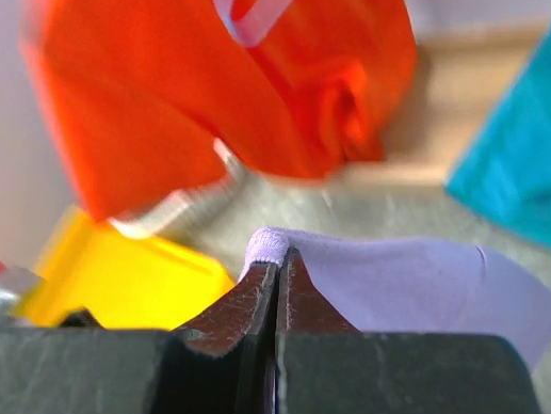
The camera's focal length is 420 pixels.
distance from camera to the surface at (162,144): 366 mm
3D dist the surface at (300,78) to the surface at (265,170): 110 mm
the surface at (148,21) depth from viewpoint: 331 mm
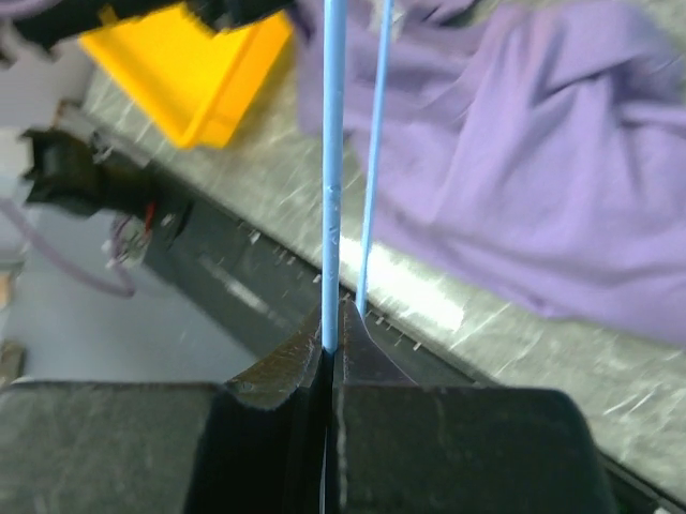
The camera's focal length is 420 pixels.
distance from camera to the surface at (113,287): 600 mm
3D dist the surface at (429,405) to the surface at (206,247): 510 mm
the surface at (627,496) depth from viewpoint: 286 mm
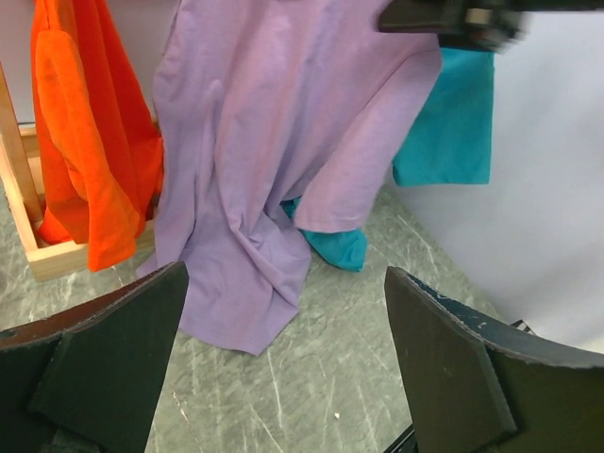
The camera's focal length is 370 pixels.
distance from camera to the surface at (441,15): 267 mm
3D dist the surface at (183,360) to the surface at (397,44): 455 mm
the surface at (292,219) depth from viewpoint: 648 mm
